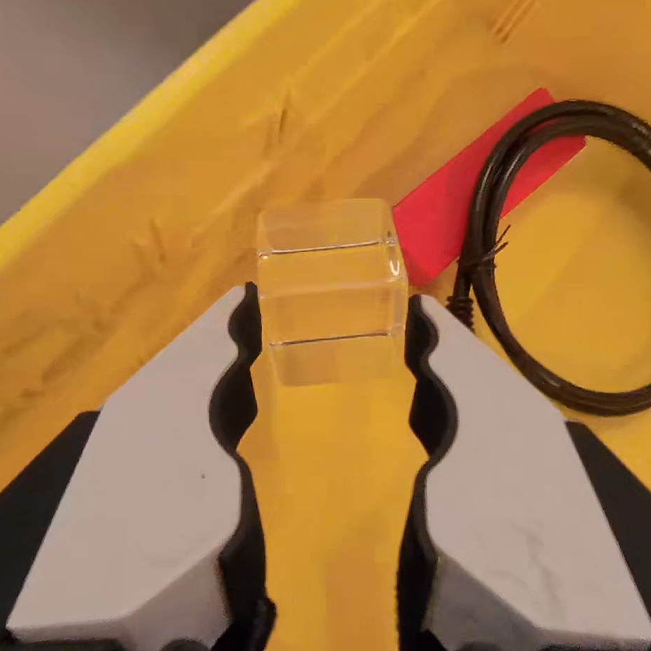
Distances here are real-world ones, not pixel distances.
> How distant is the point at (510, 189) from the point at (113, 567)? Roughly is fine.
About 19 cm.
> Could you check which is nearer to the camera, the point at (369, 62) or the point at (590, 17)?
The point at (369, 62).
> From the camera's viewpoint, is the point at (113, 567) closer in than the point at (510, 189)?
Yes.
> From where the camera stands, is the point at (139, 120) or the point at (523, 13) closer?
The point at (139, 120).
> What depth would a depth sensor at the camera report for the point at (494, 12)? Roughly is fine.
About 24 cm.
